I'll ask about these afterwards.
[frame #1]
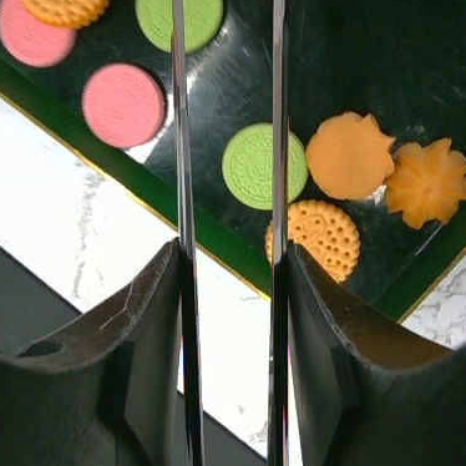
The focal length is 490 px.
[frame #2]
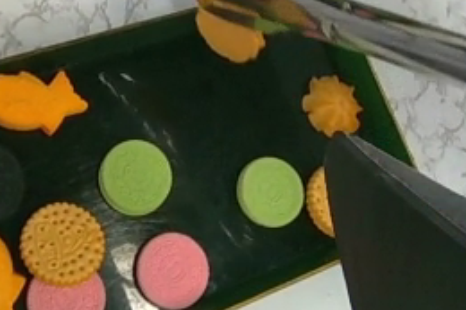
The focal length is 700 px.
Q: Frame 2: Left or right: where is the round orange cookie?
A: left
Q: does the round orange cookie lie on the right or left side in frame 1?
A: right
